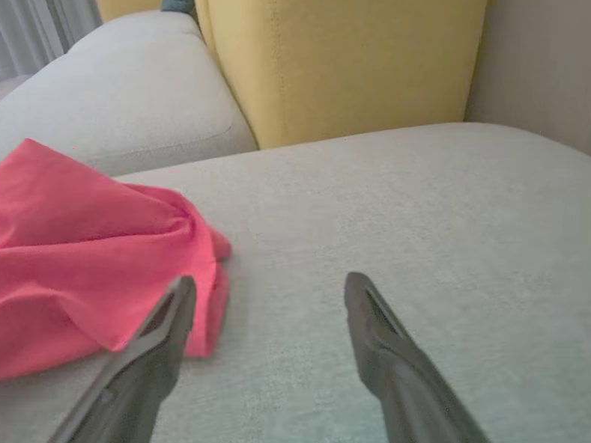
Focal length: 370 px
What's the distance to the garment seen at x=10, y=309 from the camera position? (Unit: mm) 155
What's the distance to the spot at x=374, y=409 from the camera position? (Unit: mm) 157
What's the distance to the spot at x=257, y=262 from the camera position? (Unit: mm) 235
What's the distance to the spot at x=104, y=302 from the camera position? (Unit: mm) 183
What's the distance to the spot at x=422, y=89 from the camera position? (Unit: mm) 542
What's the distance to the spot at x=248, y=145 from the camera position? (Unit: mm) 618
